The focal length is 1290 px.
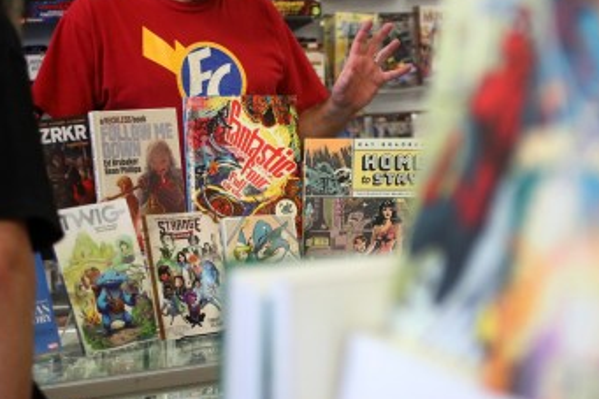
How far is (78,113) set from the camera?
3134mm

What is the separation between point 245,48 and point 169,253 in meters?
1.03

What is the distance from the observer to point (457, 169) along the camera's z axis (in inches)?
34.3

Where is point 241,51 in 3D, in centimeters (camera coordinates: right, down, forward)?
(-15, -38, 331)

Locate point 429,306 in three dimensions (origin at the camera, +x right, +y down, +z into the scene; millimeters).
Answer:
(89, 73, 883)

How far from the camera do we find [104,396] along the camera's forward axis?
2175mm

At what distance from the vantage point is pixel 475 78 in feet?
2.82

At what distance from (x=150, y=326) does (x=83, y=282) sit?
0.49 feet

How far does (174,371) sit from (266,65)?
128cm

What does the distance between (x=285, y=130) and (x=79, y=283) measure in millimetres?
544

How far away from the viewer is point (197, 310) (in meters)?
2.41

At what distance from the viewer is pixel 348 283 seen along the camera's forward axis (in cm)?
96

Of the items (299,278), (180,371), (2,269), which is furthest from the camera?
(180,371)

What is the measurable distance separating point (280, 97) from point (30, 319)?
1.07 metres

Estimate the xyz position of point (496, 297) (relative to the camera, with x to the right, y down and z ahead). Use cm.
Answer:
(13, 6, 82)

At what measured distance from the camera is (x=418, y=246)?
902mm

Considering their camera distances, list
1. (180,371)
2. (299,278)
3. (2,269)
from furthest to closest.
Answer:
(180,371), (2,269), (299,278)

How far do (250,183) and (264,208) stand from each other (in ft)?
0.19

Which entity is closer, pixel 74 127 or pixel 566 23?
pixel 566 23

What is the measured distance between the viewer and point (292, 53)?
11.4 feet

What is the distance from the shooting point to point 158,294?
239 cm

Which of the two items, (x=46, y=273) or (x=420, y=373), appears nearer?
(x=420, y=373)

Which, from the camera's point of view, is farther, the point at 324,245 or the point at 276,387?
the point at 324,245
